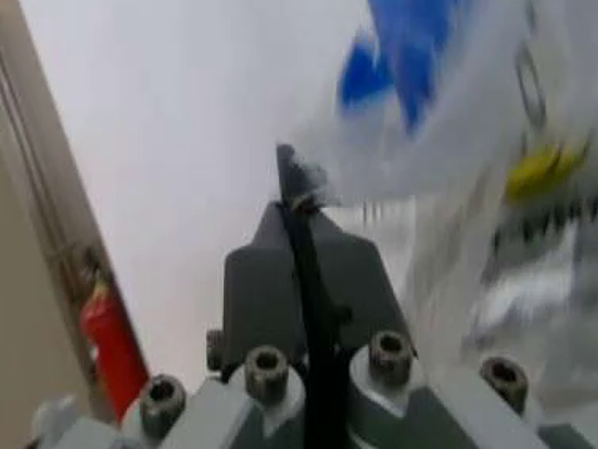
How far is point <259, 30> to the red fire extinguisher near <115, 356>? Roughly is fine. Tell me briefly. About 618 mm apart.
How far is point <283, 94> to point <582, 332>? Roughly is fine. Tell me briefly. About 374 mm apart.
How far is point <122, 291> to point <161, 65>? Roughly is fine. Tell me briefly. About 371 mm apart.
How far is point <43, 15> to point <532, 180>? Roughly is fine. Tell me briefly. About 835 mm apart.
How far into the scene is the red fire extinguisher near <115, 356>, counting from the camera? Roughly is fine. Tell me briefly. Roughly 1009 mm.
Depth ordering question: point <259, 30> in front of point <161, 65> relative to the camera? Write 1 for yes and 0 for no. 1
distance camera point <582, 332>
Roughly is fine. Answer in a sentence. It's 456 mm away.
